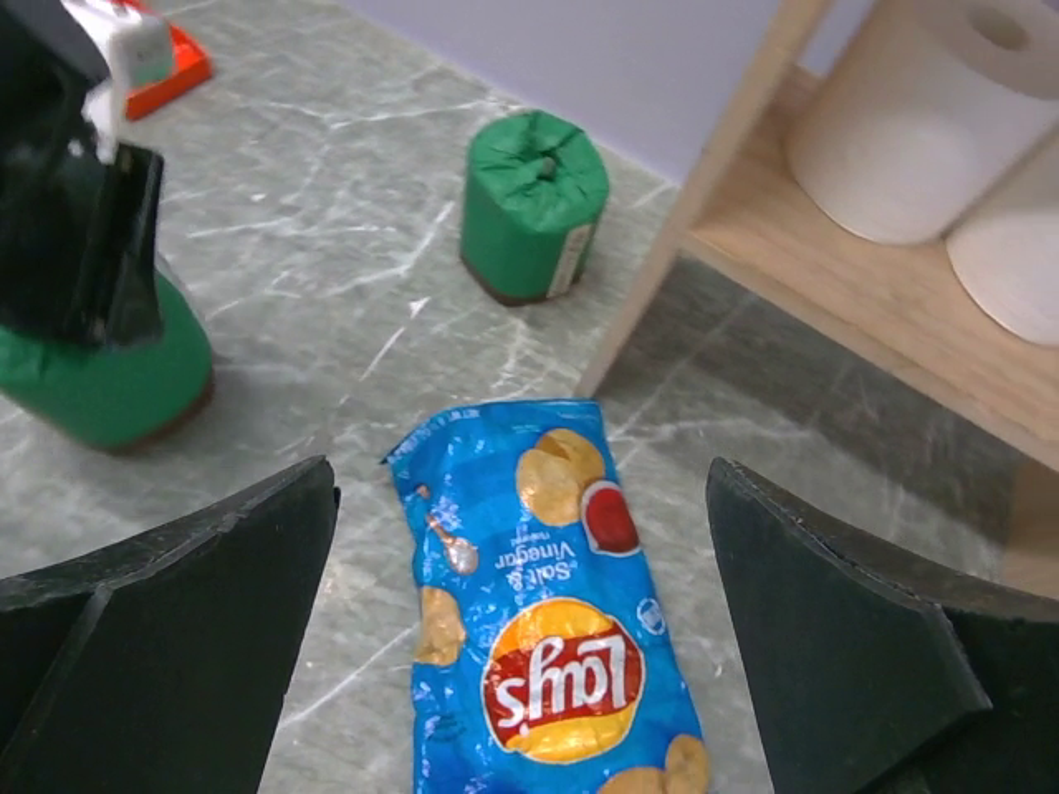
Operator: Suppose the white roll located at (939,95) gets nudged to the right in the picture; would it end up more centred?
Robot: no
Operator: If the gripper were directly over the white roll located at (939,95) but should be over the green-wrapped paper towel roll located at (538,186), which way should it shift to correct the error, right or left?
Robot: left
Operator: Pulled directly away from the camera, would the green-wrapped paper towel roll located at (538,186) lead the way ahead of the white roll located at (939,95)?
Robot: yes
